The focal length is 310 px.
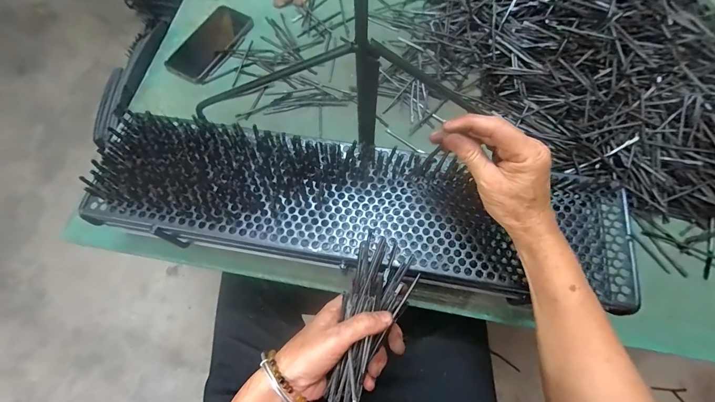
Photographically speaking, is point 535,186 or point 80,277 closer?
point 535,186

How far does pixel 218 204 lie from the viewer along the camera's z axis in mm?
352

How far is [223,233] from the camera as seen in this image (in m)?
0.340

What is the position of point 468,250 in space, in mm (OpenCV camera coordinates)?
(119, 53, 330)

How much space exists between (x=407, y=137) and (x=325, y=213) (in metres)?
0.211

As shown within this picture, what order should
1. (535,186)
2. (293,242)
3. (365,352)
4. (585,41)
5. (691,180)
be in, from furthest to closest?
(585,41) → (691,180) → (293,242) → (365,352) → (535,186)

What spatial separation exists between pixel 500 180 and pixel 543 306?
0.383 ft

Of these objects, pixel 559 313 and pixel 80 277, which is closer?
pixel 559 313

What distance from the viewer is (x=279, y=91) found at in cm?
51.7

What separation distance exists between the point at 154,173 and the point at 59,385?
1077 mm

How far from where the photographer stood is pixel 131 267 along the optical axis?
0.981m

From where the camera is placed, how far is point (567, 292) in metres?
0.254

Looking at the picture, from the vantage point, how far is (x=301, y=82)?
0.518 metres

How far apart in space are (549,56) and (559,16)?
0.059 metres

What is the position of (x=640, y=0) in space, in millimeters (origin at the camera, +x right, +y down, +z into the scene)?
(419, -297, 457)

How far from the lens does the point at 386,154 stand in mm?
367

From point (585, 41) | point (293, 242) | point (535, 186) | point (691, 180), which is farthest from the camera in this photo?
point (585, 41)

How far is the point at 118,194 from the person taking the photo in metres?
0.347

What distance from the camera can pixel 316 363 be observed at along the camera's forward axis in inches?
10.59

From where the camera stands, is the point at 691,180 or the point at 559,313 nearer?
the point at 559,313

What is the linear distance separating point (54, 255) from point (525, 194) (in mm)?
1324

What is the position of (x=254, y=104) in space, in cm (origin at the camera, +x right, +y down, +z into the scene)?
(-17.0, -15.7, 50.6)

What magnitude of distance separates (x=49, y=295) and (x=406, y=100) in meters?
1.246
